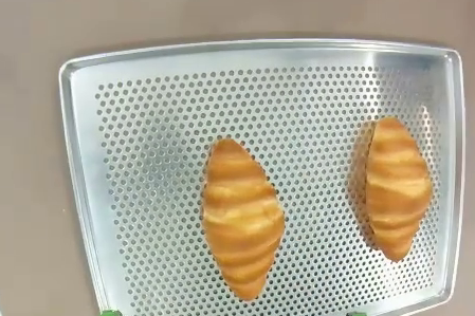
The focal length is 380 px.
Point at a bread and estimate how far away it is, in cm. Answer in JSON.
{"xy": [242, 218], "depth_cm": 30.6}
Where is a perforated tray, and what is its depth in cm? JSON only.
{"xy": [149, 88], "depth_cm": 31.0}
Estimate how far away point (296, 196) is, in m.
0.360
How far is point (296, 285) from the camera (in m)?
0.383
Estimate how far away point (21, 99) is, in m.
0.290
